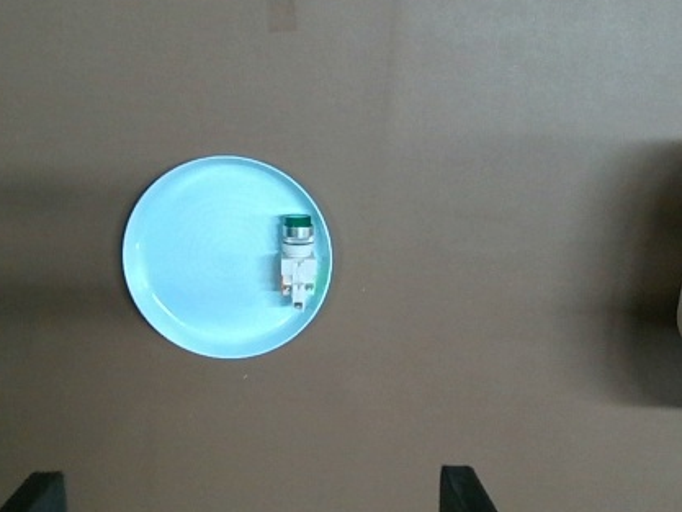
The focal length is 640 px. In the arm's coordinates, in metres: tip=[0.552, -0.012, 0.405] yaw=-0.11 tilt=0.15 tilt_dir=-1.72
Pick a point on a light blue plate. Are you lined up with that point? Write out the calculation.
Light blue plate: at (201, 236)
Going straight down, the gripper lands at: (286, 203)
Offset right in the image ≈ -0.076 m
Offset up in the image ≈ -0.028 m
Image right, in the arm's axes = (cos(yaw), sin(yaw)) = (cos(-0.11), sin(-0.11)) = (0.994, -0.110)
Image up, in the arm's axes = (-sin(yaw), cos(yaw)) = (0.110, 0.994)
Move = offset right · image right + offset up · image up = -0.076 · (0.994, -0.110) + (-0.028) · (0.110, 0.994) = (-0.079, -0.019) m
Goal = tip + move = (0.552, -0.012) + (-0.079, -0.019) = (0.473, -0.031) m
Length of the move = √((-0.079)² + (-0.019)²) = 0.081 m
Lined up (within 0.02 m)? 0.081 ≥ 0.02, so no
